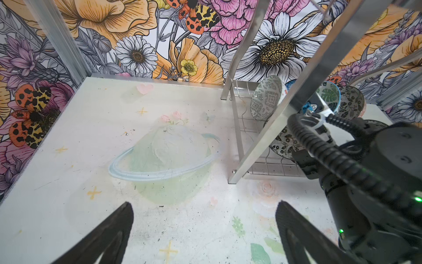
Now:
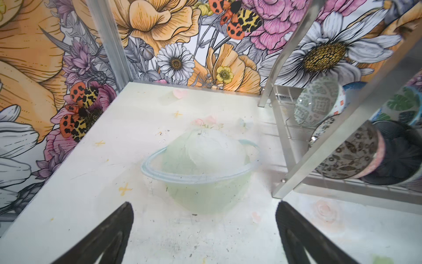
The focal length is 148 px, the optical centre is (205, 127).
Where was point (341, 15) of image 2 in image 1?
[288, 15]
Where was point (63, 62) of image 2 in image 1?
[0, 65]
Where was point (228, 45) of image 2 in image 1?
[189, 39]
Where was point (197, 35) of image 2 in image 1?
[156, 28]
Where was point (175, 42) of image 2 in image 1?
[133, 35]
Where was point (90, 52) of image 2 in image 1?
[32, 48]
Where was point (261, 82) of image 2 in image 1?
[224, 74]
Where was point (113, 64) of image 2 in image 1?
[65, 58]
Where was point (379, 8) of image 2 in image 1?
[318, 11]
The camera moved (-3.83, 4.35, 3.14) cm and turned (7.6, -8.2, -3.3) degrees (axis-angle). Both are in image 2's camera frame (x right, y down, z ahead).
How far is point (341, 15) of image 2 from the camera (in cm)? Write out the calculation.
In image 1: (288, 15)
Lens distortion: small, but non-square pixels can throw off triangulation
Estimated depth ≈ 36.6 cm
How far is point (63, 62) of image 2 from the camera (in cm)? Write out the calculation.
In image 1: (0, 65)
Lens distortion: small, but non-square pixels can throw off triangulation
Estimated depth ≈ 33.8 cm
